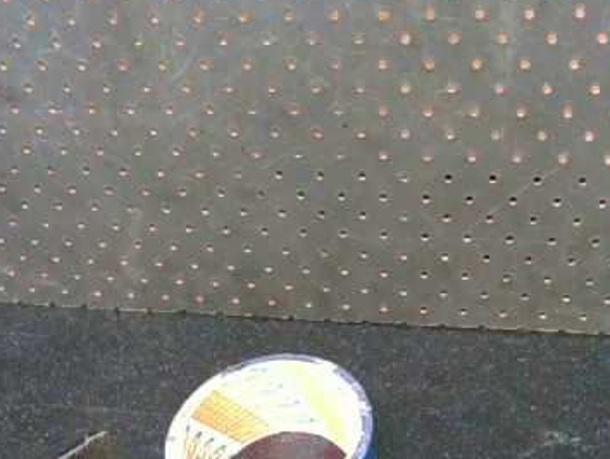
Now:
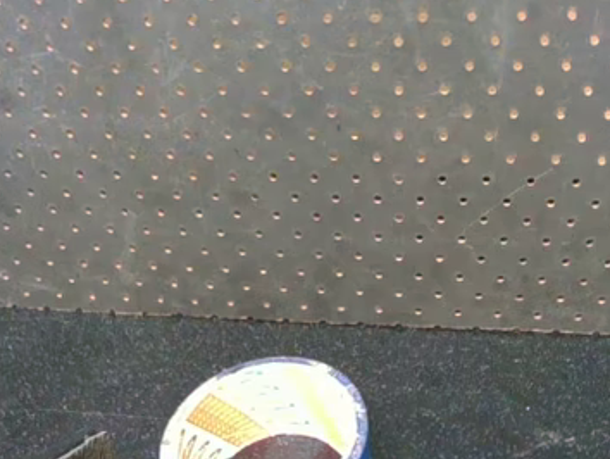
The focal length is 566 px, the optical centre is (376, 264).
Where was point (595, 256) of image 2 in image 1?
[601, 255]
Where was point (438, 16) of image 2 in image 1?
[446, 13]
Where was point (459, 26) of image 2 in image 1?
[466, 24]
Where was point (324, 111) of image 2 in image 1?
[331, 108]
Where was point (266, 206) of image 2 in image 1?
[271, 203]
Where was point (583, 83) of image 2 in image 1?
[590, 82]
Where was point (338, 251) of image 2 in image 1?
[344, 248]
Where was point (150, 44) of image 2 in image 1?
[157, 40]
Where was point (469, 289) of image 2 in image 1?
[474, 287]
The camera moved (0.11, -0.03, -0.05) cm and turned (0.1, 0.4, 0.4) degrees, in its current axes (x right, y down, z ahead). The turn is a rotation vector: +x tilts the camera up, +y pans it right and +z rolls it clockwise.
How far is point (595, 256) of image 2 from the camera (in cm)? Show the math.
Same point in image 1: (601, 255)
Lens distortion: small
Without the rotation = (601, 255) rotated by (-0.1, -0.4, -0.4) degrees = (596, 254)
Shift in y = 254 - 256 = -2 px, too small to triangulate
Depth ≈ 34.3 cm
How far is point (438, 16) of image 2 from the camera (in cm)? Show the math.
Same point in image 1: (446, 13)
Lens distortion: small
Without the rotation = (446, 13) rotated by (-0.1, -0.4, -0.4) degrees = (440, 14)
Shift in x = 440 - 438 = 2 px, too small to triangulate
Depth ≈ 29.8 cm
